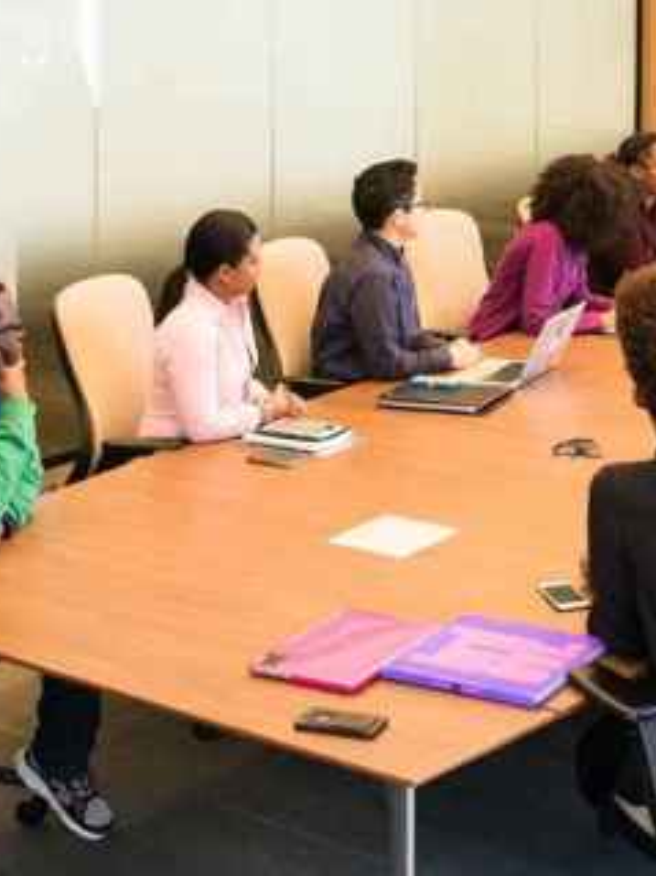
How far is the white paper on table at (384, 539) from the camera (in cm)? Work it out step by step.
Opposite edges: (329, 542), (455, 529)
Physical size parallel to the image plane ≈ 25.4 cm
Size in pixels = √((455 − 329)² + (542 − 529)²) = 127 px
Focal length ≈ 2070 px
Depth = focal length × physical size / size in pixels = 2070 × 25.4 / 127 = 414.0 cm
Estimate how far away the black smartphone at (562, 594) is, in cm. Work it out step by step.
Opposite edges: (537, 595), (587, 595)
Physical size parallel to the image plane ≈ 9.3 cm
Size in pixels = 587 − 537 = 50 px
Depth = focal length × physical size / size in pixels = 2070 × 9.3 / 50 = 385.0 cm
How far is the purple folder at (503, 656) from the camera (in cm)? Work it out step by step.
Opposite edges: (382, 677), (600, 648)
Physical size parallel to the image plane ≈ 36.6 cm
Size in pixels = √((600 − 382)² + (677 − 648)²) = 220 px
Depth = focal length × physical size / size in pixels = 2070 × 36.6 / 220 = 344.4 cm
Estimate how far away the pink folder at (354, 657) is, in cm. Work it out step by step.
Opposite edges: (251, 672), (435, 626)
Physical size parallel to the image plane ≈ 31.9 cm
Size in pixels = √((435 − 251)² + (672 − 626)²) = 190 px
Depth = focal length × physical size / size in pixels = 2070 × 31.9 / 190 = 347.5 cm
